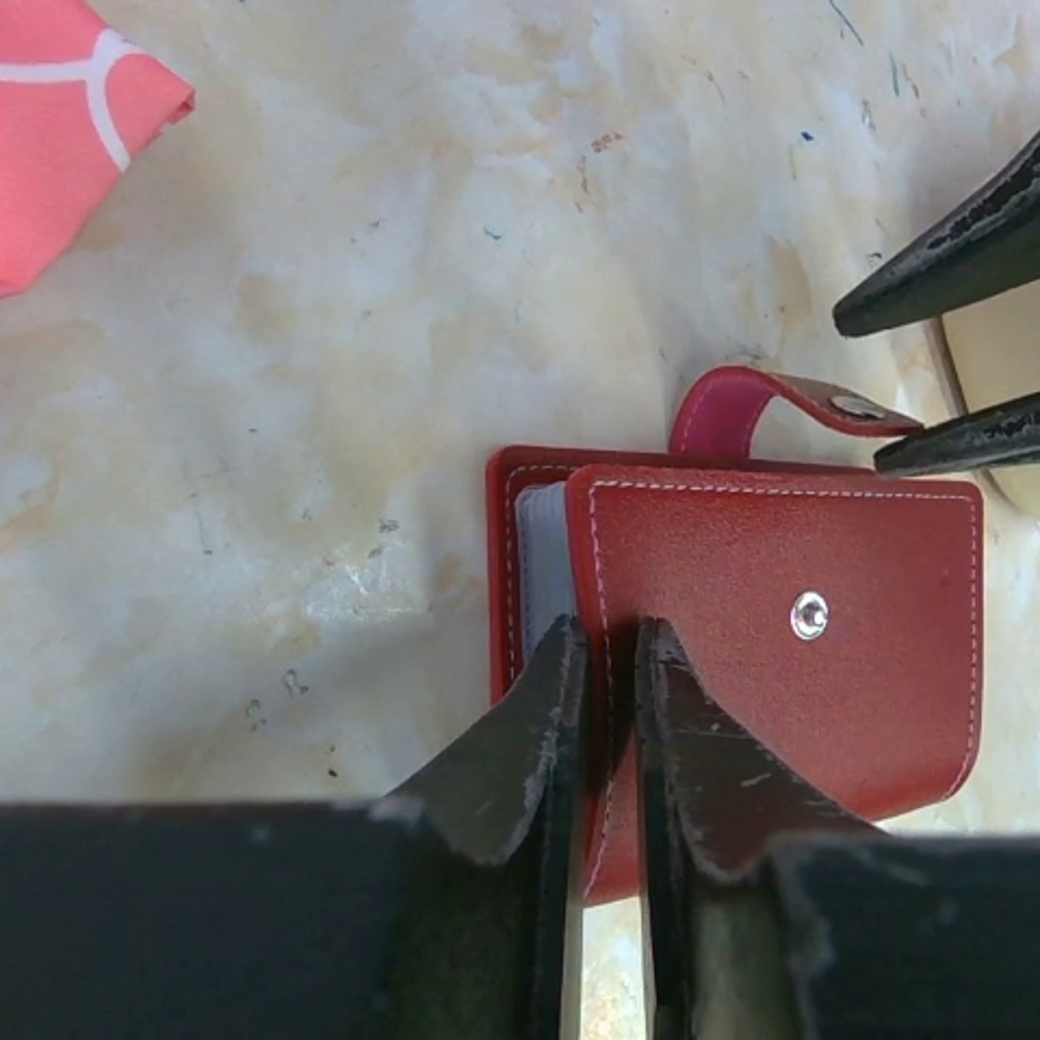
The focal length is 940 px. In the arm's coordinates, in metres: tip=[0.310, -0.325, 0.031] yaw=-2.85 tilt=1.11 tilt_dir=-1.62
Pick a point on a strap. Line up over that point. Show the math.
Strap: pixel (733, 391)
Spot straight below the gripper: (610, 641)
Error right in the image ≈ 0.038 m
Error up in the image ≈ 0.049 m
Image right, in the arm's axes = (cos(yaw), sin(yaw)) = (cos(-2.85), sin(-2.85)) = (-0.958, -0.287)
Image up, in the arm's axes = (-sin(yaw), cos(yaw)) = (0.287, -0.958)
Move = error right × image right + error up × image up = 0.038 × (-0.958, -0.287) + 0.049 × (0.287, -0.958) = (-0.022, -0.058) m
New position = tip + move = (0.310, -0.325) + (-0.022, -0.058) = (0.288, -0.383) m
Length of the move = √((-0.022)² + (-0.058)²) = 0.062 m
Lined up before moving (within 0.02 m)? 0.062 ≥ 0.02, so no
